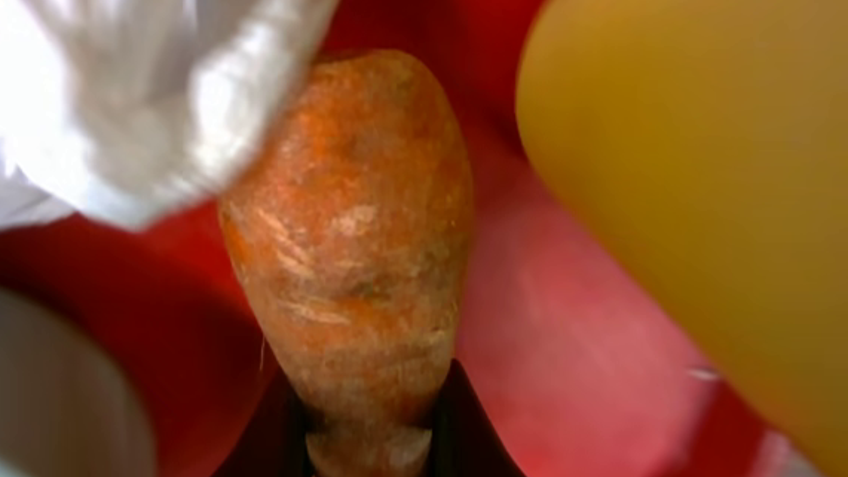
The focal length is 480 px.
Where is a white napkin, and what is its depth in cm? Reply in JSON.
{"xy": [113, 57], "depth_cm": 7.7}
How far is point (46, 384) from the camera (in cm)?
9.2
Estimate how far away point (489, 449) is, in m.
0.062
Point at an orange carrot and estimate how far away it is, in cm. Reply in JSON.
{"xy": [348, 213], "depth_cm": 6.2}
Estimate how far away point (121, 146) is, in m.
0.080
